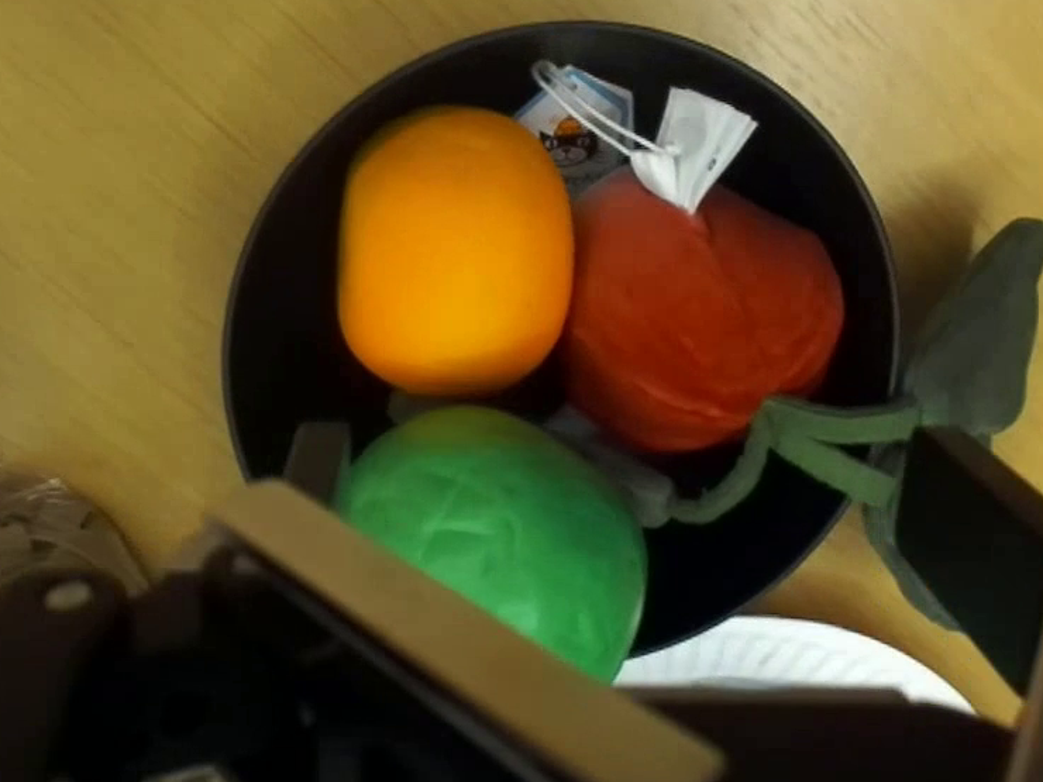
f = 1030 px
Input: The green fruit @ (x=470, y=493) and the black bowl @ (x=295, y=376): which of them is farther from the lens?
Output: The black bowl.
